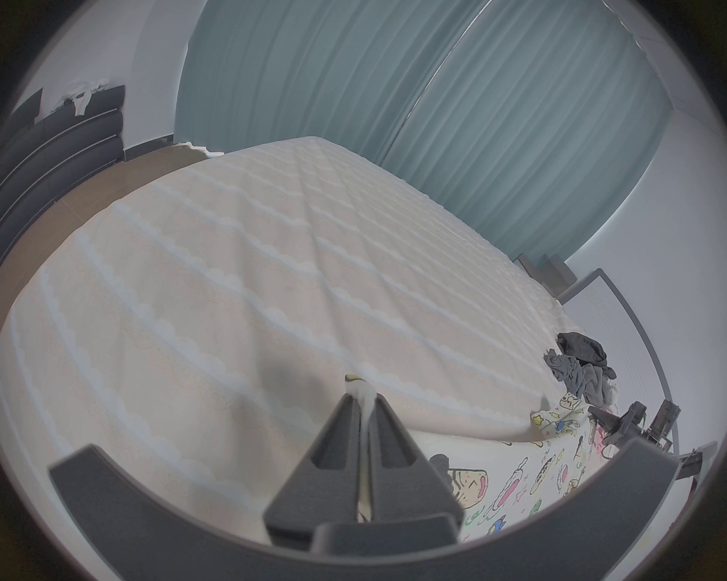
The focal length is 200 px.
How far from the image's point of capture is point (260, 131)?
981mm

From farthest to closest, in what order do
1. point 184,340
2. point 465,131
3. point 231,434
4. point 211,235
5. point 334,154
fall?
point 465,131, point 334,154, point 211,235, point 184,340, point 231,434

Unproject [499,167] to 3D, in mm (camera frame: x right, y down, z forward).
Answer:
(819, -740, 909)

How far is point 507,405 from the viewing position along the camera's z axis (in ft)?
0.832

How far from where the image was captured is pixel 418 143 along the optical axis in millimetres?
923

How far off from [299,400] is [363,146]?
1258 millimetres

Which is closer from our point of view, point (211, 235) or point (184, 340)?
point (184, 340)

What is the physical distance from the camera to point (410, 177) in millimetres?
1072

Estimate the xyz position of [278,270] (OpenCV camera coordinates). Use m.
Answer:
(-0.099, -0.023, 0.218)

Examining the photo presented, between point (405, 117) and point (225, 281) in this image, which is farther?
point (405, 117)

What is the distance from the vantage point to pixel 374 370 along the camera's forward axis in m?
0.197

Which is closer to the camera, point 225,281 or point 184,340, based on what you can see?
point 184,340

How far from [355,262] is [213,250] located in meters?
0.191

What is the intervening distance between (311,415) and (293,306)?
0.107 meters

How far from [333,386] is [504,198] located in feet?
4.770

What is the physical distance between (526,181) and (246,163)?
4.827ft

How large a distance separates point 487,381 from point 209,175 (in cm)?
60.4

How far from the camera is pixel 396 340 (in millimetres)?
237

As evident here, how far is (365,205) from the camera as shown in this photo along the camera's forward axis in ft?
1.470

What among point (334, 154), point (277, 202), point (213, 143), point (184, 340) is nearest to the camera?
point (184, 340)

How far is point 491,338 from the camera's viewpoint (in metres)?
0.351

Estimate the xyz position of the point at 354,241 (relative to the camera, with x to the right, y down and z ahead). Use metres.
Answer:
(-0.015, -0.084, 0.326)

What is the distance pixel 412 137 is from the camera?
91.0 centimetres
